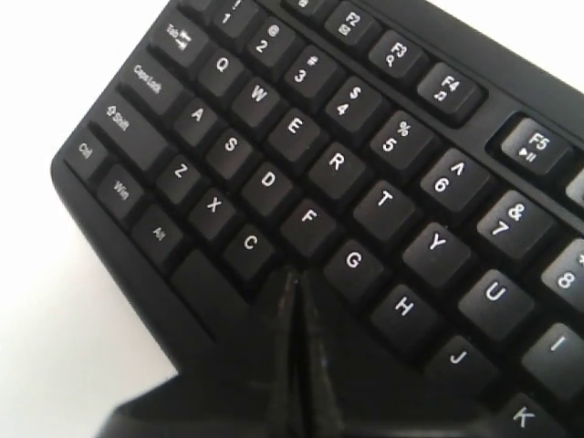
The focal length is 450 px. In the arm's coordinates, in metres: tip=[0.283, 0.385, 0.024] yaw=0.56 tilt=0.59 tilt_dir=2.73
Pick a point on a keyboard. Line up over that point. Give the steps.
Keyboard: pixel (301, 127)
Spot straight below the gripper: (314, 320)
Offset right in the picture ≈ -0.007 m
Offset up in the picture ≈ 0.061 m
Picture right, in the arm's axes = (cos(yaw), sin(yaw)) = (cos(0.56), sin(0.56)) = (0.847, 0.531)
Picture up, in the arm's axes = (-sin(yaw), cos(yaw)) = (-0.531, 0.847)
Move = offset right × picture right + offset up × picture up = -0.007 × (0.847, 0.531) + 0.061 × (-0.531, 0.847) = (-0.038, 0.048) m
New position = tip + move = (0.283, 0.385) + (-0.038, 0.048) = (0.245, 0.433) m
Length of the move = √((-0.038)² + 0.048²) = 0.061 m
Lined up before moving (within 0.02 m)? 0.061 ≥ 0.02, so no
